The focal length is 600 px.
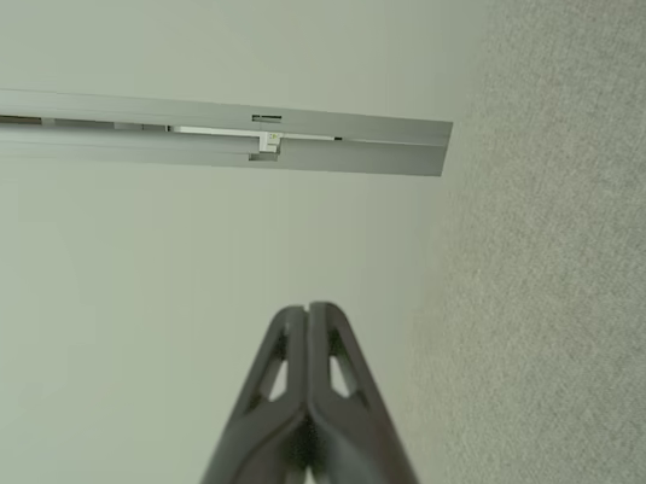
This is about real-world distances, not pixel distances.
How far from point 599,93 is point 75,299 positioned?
2.520ft

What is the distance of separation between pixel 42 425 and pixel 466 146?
2.890 ft

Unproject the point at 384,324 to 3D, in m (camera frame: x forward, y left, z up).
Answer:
(0.903, -0.093, -0.125)

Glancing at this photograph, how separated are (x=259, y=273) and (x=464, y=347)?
0.519 metres

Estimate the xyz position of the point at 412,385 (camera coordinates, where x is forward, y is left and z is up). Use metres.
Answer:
(0.457, -0.068, -0.110)

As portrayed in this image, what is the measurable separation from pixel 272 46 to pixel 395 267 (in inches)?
13.73

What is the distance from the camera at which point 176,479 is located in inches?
41.19

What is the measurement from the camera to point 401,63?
0.697 meters

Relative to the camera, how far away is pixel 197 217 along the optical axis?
78.7 cm

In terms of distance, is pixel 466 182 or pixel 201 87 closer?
pixel 466 182

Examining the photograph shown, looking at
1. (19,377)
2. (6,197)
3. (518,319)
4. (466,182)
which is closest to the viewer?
(518,319)

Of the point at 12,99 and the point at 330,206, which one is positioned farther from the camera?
the point at 330,206

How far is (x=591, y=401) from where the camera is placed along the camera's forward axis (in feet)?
0.744

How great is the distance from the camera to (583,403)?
0.231 m

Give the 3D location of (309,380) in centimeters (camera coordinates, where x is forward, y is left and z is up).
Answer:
(8.6, 0.2, -2.0)

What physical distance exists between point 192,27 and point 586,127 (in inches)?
20.22

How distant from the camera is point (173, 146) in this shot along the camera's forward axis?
73.1 cm

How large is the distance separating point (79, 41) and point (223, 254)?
0.319 metres

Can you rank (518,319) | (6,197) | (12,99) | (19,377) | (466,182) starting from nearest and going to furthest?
1. (518,319)
2. (466,182)
3. (12,99)
4. (6,197)
5. (19,377)

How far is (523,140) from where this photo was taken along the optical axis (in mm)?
298

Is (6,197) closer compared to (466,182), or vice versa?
(466,182)

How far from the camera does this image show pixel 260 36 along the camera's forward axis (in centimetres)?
66.6

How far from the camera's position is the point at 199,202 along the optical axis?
774mm
